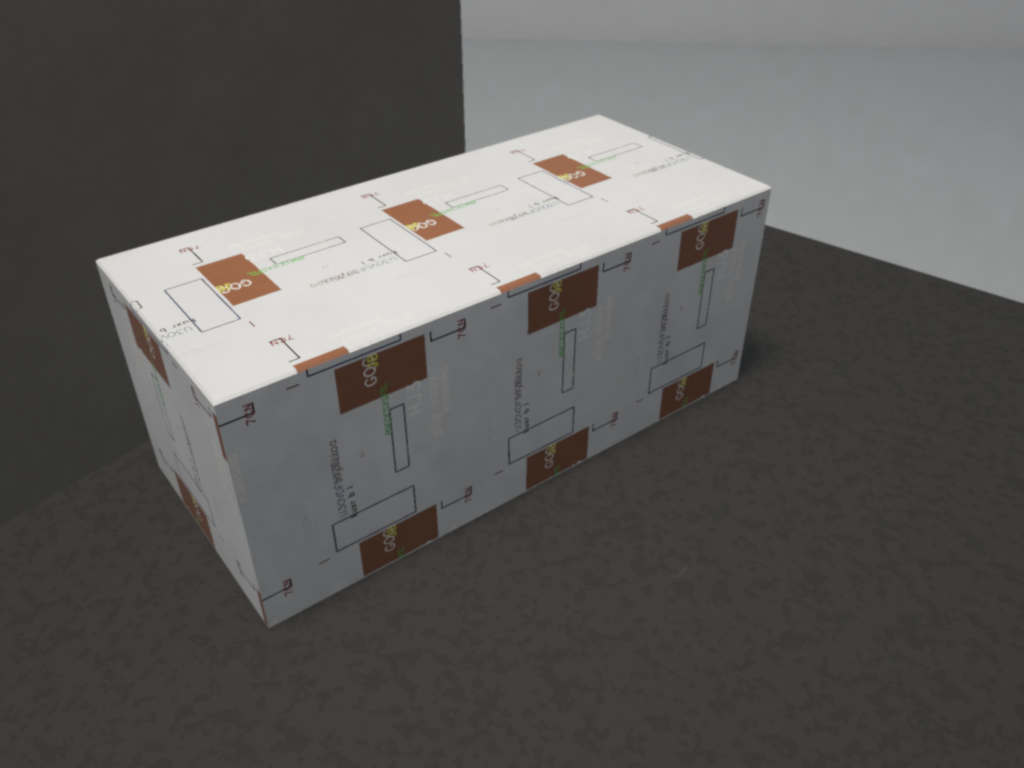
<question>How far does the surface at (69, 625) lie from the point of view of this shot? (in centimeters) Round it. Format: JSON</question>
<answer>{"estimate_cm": 30}</answer>
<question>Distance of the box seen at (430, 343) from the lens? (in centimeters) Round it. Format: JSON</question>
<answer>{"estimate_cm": 28}</answer>
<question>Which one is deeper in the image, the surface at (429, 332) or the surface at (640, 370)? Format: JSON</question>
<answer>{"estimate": "surface at (640, 370)"}</answer>
